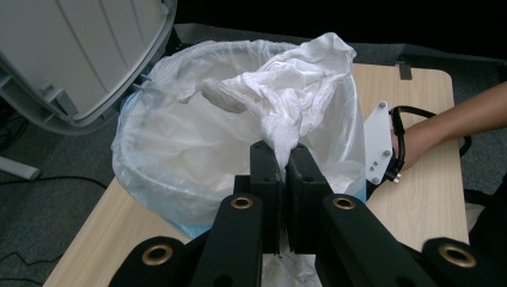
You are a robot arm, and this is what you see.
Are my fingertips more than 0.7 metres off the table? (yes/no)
no
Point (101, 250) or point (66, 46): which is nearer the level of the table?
point (101, 250)
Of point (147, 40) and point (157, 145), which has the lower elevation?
point (157, 145)
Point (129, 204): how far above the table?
0.000 metres
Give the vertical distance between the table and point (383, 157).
0.149 metres
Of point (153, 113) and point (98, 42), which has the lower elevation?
point (153, 113)
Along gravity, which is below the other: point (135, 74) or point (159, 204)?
point (159, 204)
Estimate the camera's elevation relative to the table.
0.415 metres
